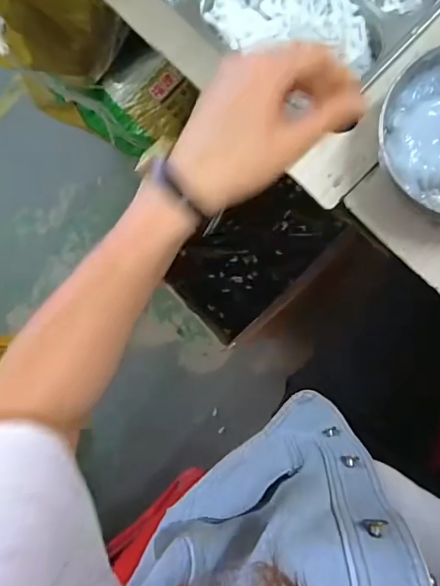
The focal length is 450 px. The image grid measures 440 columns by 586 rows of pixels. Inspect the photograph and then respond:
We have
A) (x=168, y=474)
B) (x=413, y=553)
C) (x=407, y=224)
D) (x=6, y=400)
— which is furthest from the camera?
(x=168, y=474)

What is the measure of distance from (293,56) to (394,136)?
142mm

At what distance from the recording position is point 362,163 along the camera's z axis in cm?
37.3

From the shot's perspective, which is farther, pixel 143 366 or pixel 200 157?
pixel 143 366

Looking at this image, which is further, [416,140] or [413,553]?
[416,140]

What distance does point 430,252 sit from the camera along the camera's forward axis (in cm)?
34.9

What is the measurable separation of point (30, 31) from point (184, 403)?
855mm

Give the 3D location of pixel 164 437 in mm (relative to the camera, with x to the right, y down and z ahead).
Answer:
(-123, 359, 1162)

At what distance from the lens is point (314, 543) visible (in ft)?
0.821

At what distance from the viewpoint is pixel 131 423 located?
1.177 meters

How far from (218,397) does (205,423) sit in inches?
2.82

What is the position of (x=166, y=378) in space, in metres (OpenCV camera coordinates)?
(-0.122, 0.218, 1.185)

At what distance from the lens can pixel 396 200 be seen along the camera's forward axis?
0.360 meters

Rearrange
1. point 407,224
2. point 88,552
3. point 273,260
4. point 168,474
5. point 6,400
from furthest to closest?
1. point 168,474
2. point 273,260
3. point 407,224
4. point 6,400
5. point 88,552

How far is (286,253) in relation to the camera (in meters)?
0.851

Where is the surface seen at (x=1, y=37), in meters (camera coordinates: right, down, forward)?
(-0.243, -0.296, 0.554)

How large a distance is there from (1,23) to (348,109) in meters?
0.466

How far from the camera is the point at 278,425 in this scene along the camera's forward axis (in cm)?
52.0

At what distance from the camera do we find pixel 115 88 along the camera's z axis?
1046 mm

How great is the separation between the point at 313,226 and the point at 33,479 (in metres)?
0.702

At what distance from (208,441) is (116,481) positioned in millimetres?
236

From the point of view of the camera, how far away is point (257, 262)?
842mm

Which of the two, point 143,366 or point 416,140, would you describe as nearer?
point 416,140
